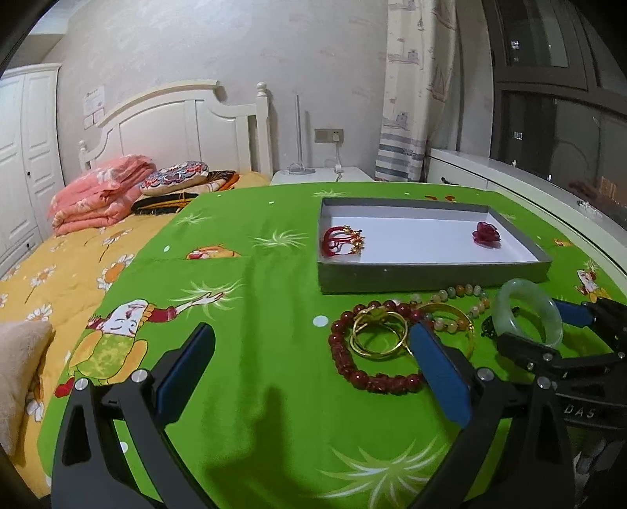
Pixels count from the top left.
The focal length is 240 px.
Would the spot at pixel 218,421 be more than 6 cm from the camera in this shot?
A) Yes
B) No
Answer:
A
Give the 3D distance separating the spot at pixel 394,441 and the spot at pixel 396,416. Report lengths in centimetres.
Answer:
1.7 cm.
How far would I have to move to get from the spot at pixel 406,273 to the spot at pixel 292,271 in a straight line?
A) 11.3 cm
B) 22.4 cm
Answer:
A
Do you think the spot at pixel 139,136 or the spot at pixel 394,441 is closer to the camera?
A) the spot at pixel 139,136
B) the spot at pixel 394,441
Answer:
B
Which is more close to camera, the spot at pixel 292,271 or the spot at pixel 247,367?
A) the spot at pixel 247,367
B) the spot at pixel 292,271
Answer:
A
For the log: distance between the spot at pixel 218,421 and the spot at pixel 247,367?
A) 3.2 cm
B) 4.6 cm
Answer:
B
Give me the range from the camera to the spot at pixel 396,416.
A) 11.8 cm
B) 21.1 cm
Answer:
A
